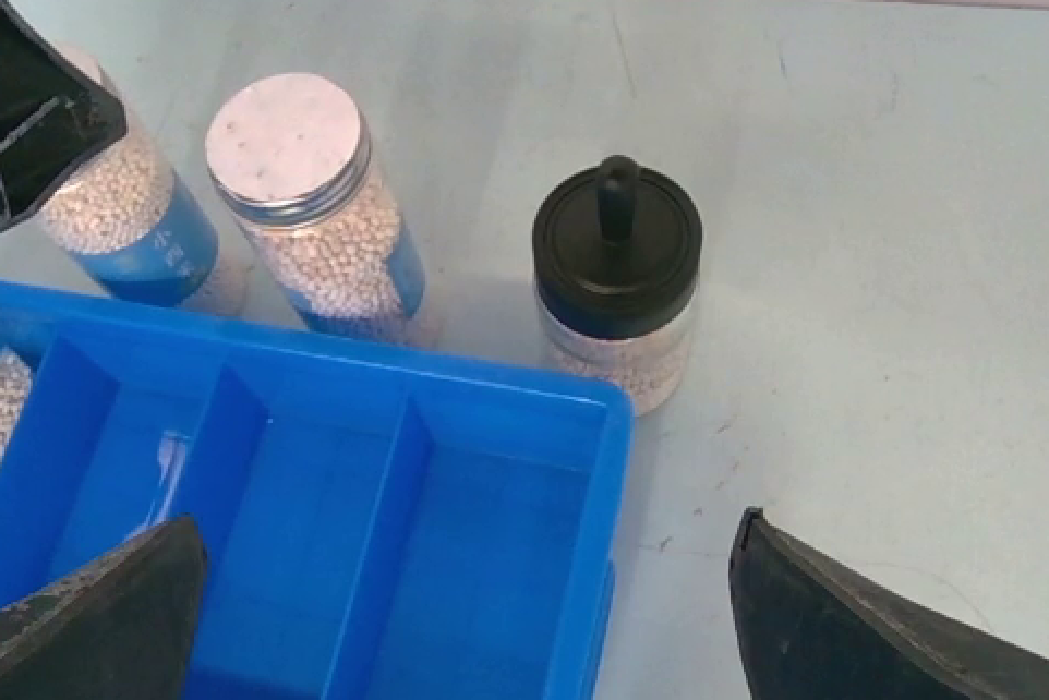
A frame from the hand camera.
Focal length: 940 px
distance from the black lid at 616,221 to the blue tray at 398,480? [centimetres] 13.7 centimetres
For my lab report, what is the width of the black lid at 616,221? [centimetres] 5.9 centimetres
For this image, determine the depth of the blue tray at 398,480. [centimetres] 38.5 centimetres
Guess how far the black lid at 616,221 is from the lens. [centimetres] 32.2 centimetres
